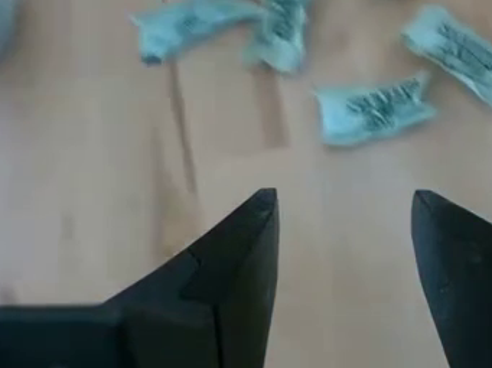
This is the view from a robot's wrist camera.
Camera view: the pale green paper sachet located at column 368, row 114 left or right of the gripper? Tell me briefly.
Right, as far as I can tell.

I need to point straight at the green-and-white sachet located at column 276, row 46. How much left/right, how much up/down, in millimetres? Tell me briefly.
Slide 23 millimeters left and 18 millimeters up.

Along the approach vector, what's the offset from the TCP to the green-and-white sachet located at column 276, row 46, in millimetres? Tell me briefly.
114 millimeters from the fingertips.

What's the forward offset of the pale green paper sachet located at column 368, row 114 from the fingertips along the tool axis, in millimetres? Tell me briefly.
Roughly 92 millimeters ahead of the tips.

